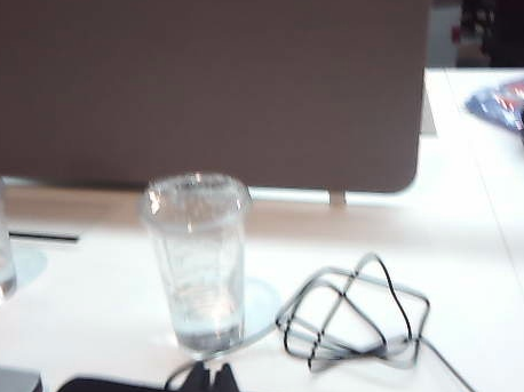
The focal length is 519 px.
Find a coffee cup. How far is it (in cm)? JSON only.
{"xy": [199, 260], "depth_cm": 41.9}
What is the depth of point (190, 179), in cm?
47.0
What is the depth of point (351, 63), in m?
0.624
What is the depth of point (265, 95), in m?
0.664
